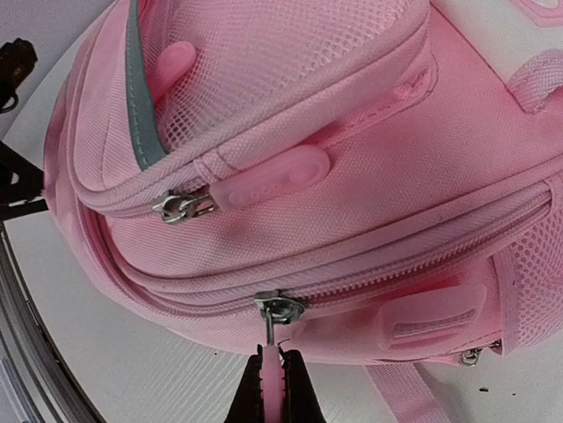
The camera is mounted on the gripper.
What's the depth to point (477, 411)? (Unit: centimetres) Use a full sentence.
Along the camera's viewing axis, point (477, 411) is 12.5 cm out.
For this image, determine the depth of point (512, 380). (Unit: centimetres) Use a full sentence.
Point (512, 380) appears at a camera distance of 12.4 cm.
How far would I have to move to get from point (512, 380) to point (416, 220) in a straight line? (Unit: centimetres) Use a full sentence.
The distance of point (512, 380) from point (416, 220) is about 14.8 cm.
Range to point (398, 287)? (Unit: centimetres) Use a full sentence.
Point (398, 287) is at a depth of 8.8 cm.
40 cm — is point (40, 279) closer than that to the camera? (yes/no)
Yes
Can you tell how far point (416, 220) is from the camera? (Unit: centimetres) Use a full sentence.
Point (416, 220) has a depth from the camera of 8.1 cm.
